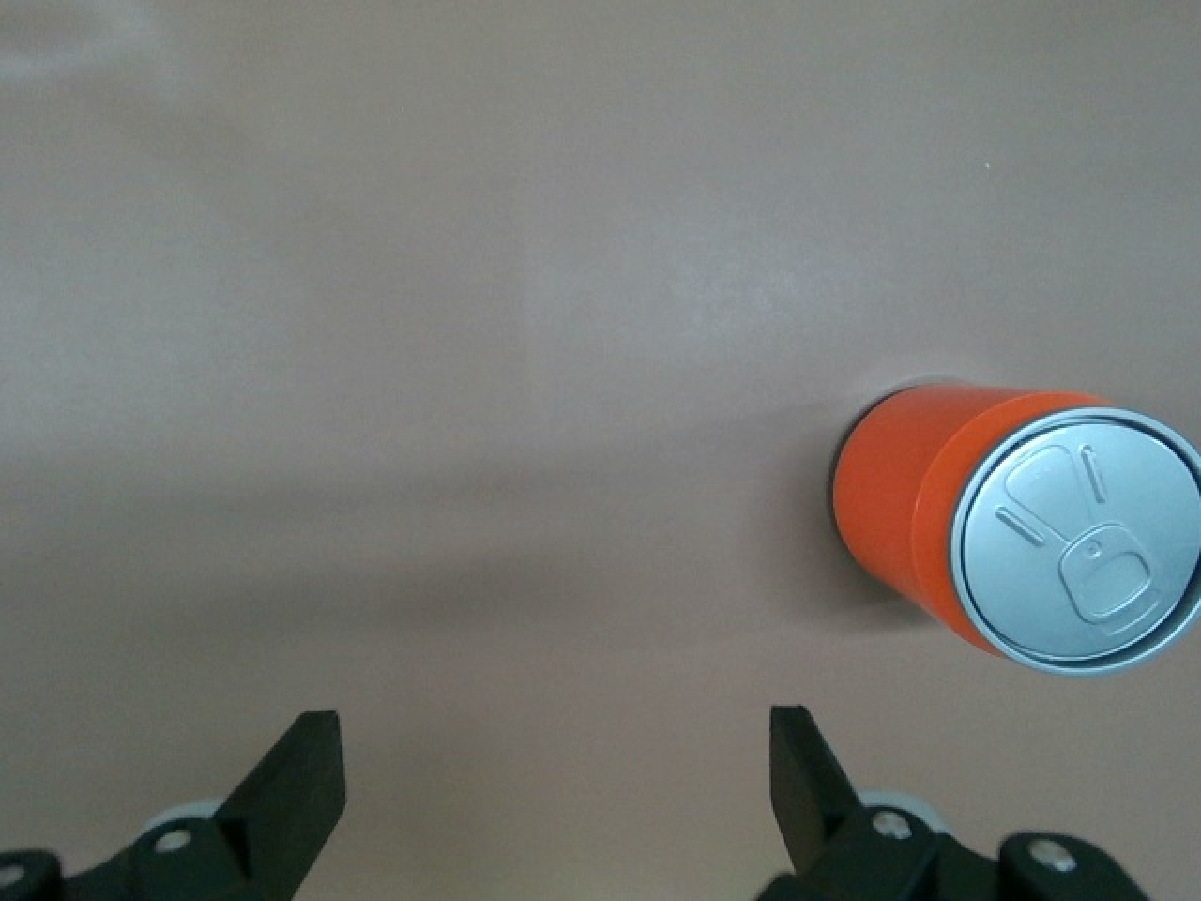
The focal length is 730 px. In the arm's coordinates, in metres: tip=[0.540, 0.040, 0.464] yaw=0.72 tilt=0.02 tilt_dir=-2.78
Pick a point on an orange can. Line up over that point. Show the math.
Orange can: pixel (1033, 515)
Going straight down, the gripper lands at: (600, 464)
Gap right in the image ≈ 0.263 m
Gap up in the image ≈ -0.009 m
Image right, in the arm's axes = (cos(yaw), sin(yaw)) = (cos(0.72), sin(0.72)) = (0.752, 0.659)
Image up, in the arm's axes = (-sin(yaw), cos(yaw)) = (-0.659, 0.752)
Move = gap right · image right + gap up · image up = 0.263 · (0.752, 0.659) + (-0.009) · (-0.659, 0.752) = (0.204, 0.167) m
New position = tip + move = (0.540, 0.040) + (0.204, 0.167) = (0.744, 0.207) m
Length of the move = √(0.204² + 0.167²) = 0.264 m
Lined up before moving (within 0.02 m)? 0.264 ≥ 0.02, so no
